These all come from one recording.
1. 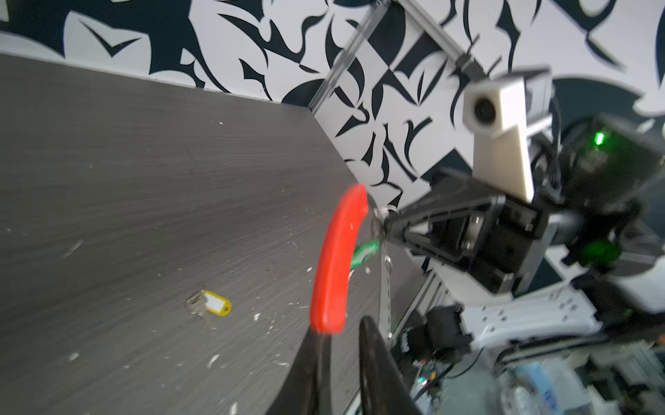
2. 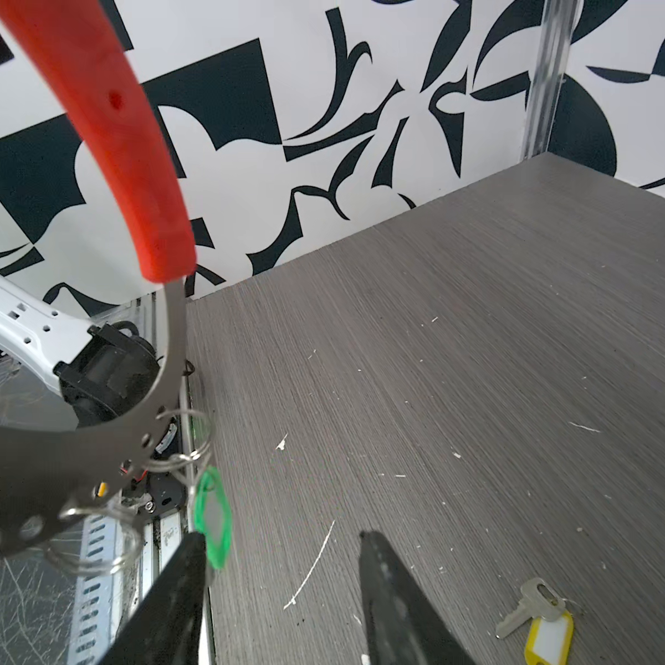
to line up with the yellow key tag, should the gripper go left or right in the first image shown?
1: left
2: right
1

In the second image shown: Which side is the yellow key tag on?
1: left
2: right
2

